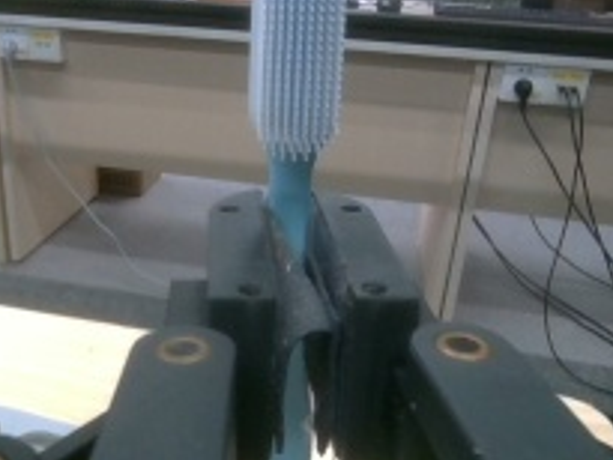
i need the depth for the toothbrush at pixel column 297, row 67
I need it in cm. I'd say 9.0 cm.
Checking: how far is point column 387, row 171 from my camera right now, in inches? It's roughly 60.1 in from the lens.
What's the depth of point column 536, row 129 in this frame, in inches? Point column 536, row 129 sits about 56.9 in away.
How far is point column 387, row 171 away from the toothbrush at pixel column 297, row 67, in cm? Straight line: 145.2 cm.
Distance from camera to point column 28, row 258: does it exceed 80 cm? yes
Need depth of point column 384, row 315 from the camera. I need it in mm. The depth is 78 mm.
